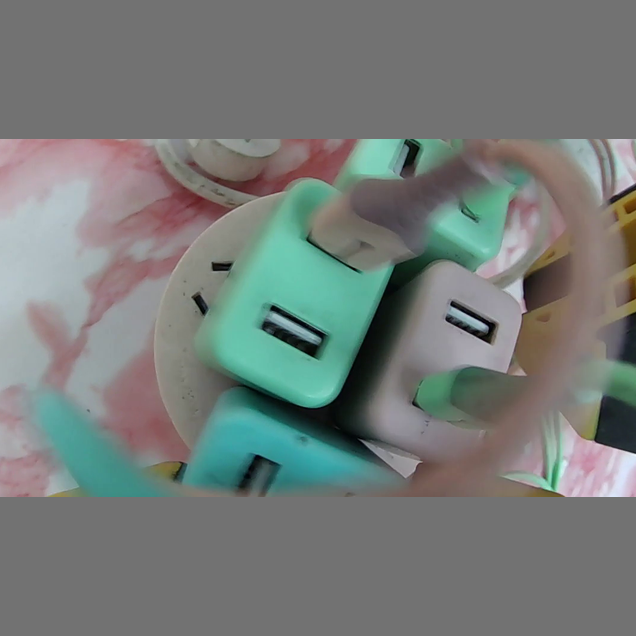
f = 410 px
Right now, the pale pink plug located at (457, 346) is 5.2 cm from the gripper tips.
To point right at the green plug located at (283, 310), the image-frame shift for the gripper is up.
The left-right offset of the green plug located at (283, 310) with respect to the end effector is 0.2 cm right.
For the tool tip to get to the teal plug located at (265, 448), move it 0.2 cm left, 2.7 cm up and 1.6 cm back.
